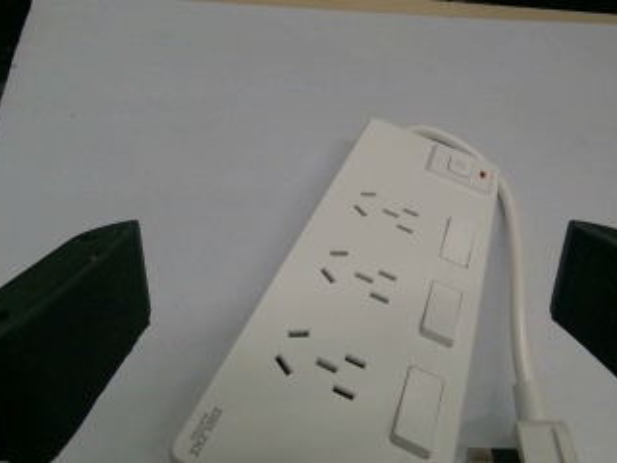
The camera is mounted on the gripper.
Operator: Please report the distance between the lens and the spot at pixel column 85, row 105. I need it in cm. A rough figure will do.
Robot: 26
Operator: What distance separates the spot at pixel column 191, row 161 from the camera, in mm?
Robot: 247
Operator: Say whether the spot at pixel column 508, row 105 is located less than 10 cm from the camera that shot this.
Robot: No
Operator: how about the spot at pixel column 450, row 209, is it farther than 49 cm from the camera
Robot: No
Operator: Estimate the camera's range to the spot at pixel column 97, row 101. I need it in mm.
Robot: 269
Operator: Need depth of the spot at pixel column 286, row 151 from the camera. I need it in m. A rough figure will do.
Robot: 0.27
